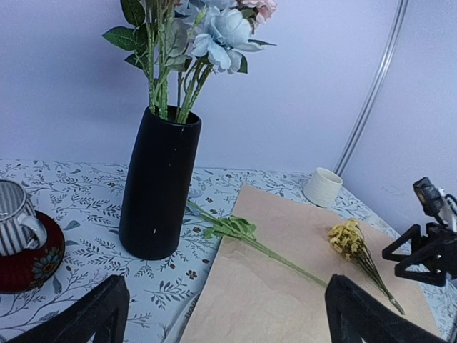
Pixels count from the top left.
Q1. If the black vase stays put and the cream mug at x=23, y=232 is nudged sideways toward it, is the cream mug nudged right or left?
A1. right

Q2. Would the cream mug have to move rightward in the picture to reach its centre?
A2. yes

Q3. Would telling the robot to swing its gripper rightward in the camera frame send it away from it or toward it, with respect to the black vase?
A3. away from it

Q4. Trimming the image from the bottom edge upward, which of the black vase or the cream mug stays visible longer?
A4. the black vase

